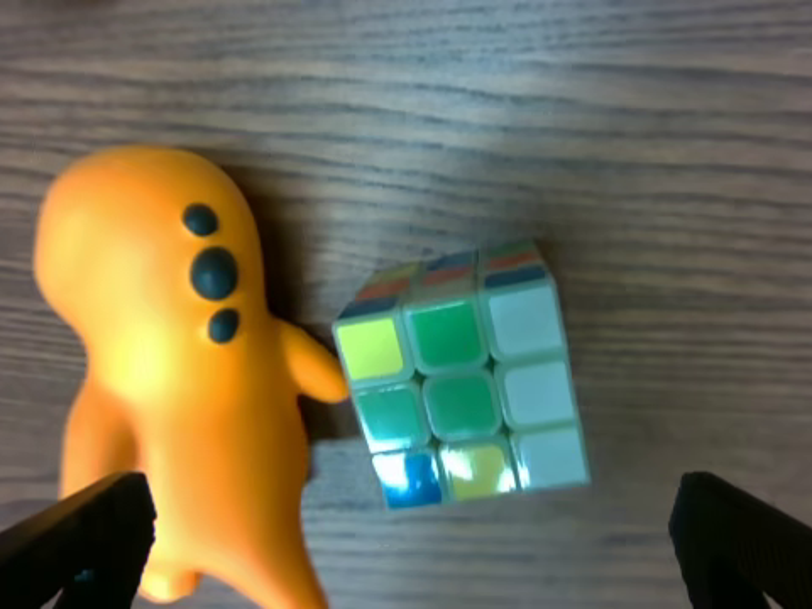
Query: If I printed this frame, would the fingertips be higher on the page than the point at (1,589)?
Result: Yes.
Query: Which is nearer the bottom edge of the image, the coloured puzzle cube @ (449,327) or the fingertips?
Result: The fingertips are closer to the bottom edge than the coloured puzzle cube @ (449,327).
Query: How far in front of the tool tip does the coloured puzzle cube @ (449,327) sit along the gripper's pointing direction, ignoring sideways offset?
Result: The coloured puzzle cube @ (449,327) is 4.7 centimeters ahead.
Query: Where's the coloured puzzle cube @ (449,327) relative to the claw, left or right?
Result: Looks like right.
